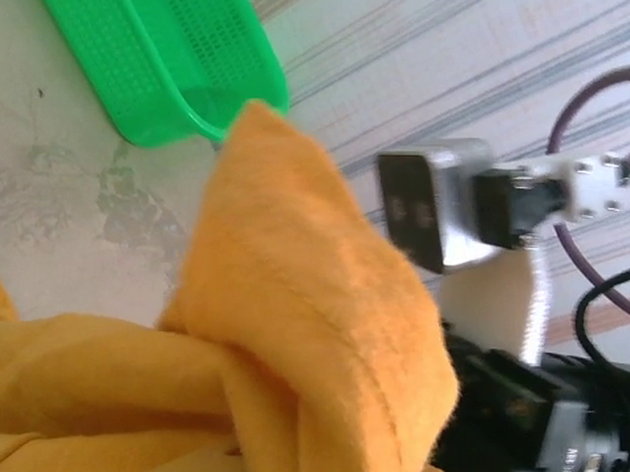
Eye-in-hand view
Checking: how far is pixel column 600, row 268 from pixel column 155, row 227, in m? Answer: ~0.516m
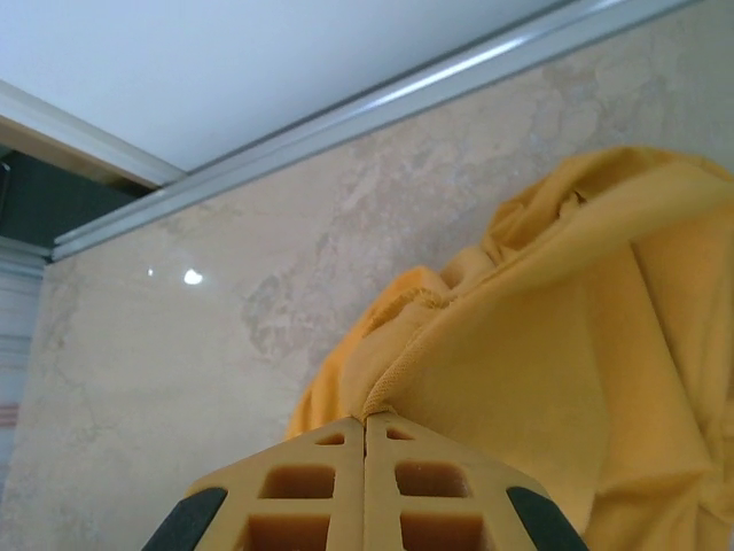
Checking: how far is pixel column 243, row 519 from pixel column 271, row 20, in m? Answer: ~0.447m
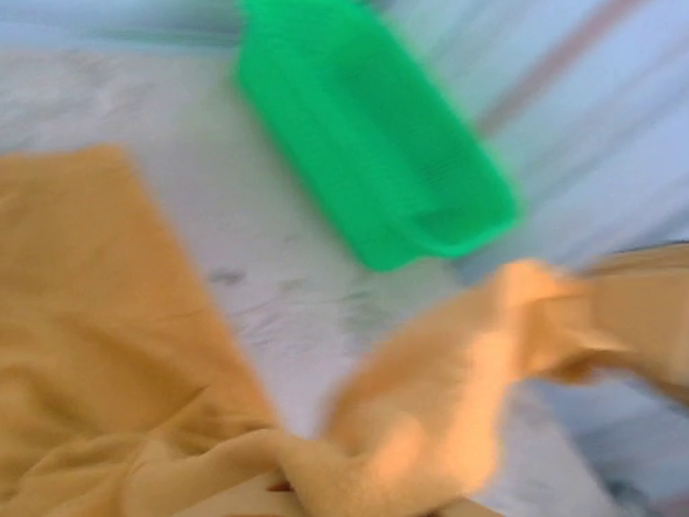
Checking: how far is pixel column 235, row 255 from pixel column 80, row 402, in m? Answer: ~0.197m
